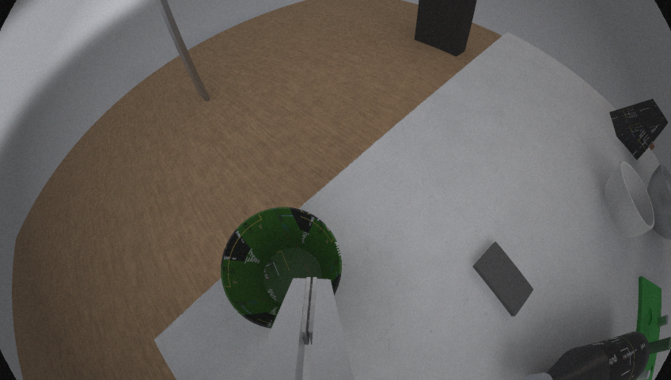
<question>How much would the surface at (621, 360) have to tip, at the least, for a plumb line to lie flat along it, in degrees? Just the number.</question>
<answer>71</answer>
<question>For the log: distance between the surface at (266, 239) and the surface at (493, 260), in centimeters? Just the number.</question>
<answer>19.5</answer>
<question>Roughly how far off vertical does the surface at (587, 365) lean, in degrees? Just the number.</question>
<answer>45</answer>
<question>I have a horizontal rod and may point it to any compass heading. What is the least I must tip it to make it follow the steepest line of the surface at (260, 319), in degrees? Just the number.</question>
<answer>72</answer>
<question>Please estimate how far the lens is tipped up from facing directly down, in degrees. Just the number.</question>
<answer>32</answer>
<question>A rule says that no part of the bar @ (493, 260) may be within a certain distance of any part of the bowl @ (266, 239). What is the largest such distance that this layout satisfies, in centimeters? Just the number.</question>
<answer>11.8</answer>
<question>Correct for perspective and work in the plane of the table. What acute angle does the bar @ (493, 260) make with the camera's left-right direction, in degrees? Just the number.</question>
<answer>56</answer>
